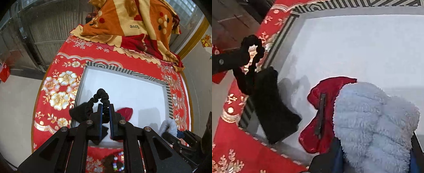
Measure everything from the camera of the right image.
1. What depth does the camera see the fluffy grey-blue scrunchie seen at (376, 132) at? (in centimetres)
about 9.7 centimetres
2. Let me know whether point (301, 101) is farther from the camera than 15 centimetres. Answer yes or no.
yes
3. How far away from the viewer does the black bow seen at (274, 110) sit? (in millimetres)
about 270 millimetres
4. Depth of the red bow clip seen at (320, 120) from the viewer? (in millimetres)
about 229 millimetres
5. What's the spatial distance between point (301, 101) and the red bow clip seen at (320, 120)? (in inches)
about 2.5 inches
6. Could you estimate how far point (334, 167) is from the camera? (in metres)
about 0.085 metres
